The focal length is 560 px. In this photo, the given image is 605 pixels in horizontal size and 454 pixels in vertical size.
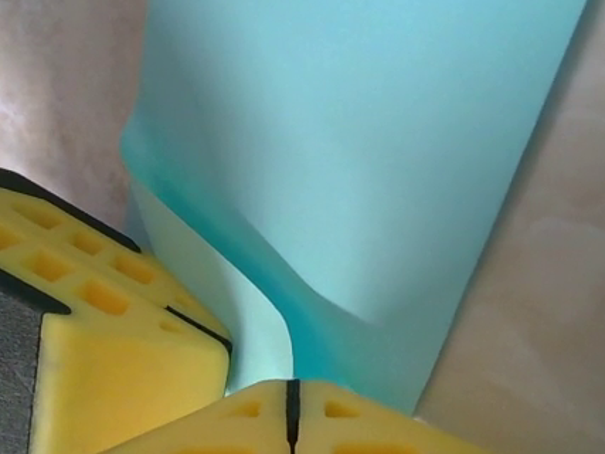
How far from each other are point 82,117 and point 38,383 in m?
0.094

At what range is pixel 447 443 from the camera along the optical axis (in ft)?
0.234

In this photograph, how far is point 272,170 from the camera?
110 mm

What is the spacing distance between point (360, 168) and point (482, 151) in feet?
0.073

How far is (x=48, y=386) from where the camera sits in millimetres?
89

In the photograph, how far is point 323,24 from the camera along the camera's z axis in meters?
0.094

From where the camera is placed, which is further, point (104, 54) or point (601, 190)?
point (104, 54)

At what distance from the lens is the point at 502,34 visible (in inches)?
2.91

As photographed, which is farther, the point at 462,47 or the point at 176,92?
the point at 176,92

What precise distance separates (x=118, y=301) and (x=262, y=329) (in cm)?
3.0

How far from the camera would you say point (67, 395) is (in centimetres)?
9.0

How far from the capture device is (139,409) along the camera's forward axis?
101 millimetres

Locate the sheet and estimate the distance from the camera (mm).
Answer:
[407, 65], 85 mm

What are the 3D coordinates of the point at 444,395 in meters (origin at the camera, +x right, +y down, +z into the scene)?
(0.023, 0.028, 0.093)

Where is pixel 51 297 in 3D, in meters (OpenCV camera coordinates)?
(-0.042, 0.012, 0.092)

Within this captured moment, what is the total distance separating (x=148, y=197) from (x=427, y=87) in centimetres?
8.5

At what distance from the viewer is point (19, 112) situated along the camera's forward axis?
192mm

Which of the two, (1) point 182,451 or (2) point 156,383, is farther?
(2) point 156,383
